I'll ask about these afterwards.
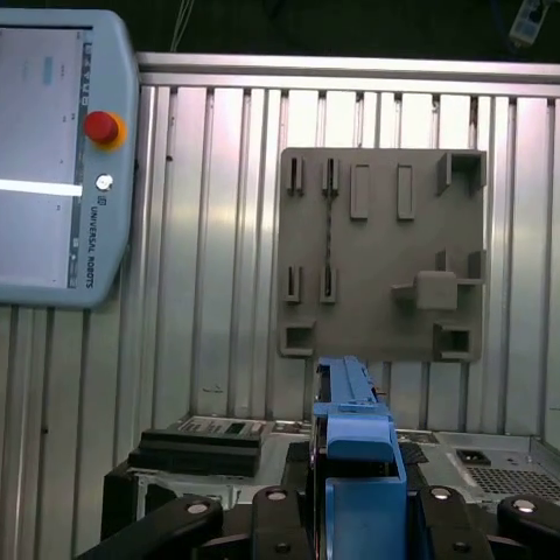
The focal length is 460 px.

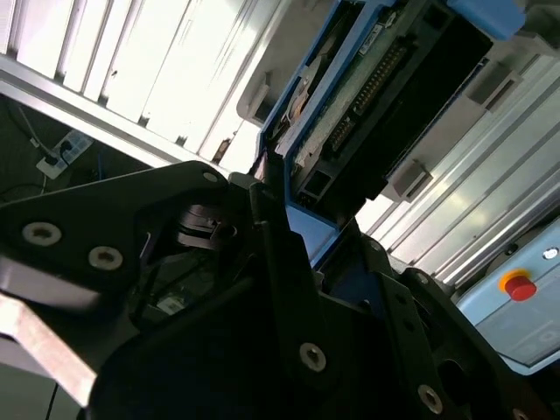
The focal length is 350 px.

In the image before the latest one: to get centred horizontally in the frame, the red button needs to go right.
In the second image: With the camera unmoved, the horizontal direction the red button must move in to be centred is left.
